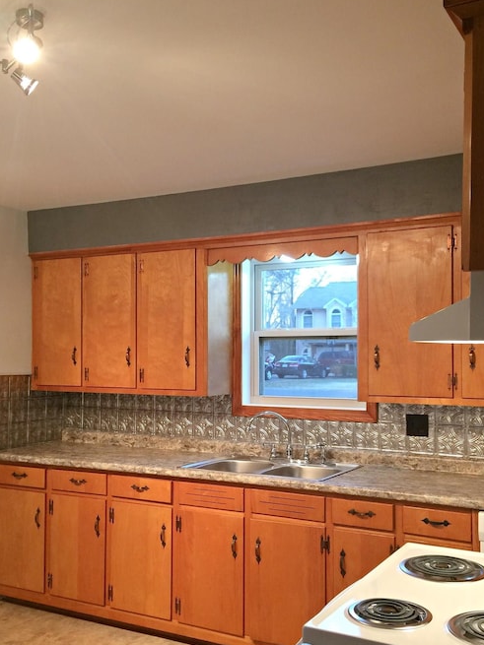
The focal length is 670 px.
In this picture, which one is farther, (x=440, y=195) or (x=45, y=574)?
(x=45, y=574)

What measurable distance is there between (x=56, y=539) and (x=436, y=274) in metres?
2.81

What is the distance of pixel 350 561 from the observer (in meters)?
3.22

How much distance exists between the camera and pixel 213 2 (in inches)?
77.7

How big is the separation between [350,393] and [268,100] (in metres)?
1.96

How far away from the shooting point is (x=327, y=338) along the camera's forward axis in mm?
4174

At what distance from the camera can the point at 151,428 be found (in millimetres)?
4637

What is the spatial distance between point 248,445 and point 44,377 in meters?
1.55

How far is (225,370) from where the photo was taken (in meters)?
4.30

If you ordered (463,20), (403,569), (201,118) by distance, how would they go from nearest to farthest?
(463,20) → (403,569) → (201,118)

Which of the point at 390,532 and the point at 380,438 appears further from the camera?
the point at 380,438

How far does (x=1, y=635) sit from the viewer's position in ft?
12.6

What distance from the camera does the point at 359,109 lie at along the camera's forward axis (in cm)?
282

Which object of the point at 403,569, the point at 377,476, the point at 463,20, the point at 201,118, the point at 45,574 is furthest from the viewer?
the point at 45,574

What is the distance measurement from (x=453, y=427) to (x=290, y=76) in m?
2.08

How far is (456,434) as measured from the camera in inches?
141

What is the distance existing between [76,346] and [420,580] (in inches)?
127

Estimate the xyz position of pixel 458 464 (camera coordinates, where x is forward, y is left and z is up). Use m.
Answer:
(3.53, -1.16, -0.76)

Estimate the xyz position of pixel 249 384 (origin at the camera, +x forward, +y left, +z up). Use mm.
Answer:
(4406, -52, -410)

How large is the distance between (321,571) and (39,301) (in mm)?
2734

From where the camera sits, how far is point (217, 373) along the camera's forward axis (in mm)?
4206

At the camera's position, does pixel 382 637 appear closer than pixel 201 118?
Yes

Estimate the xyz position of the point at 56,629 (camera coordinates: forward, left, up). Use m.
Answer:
(3.94, 1.09, -1.82)
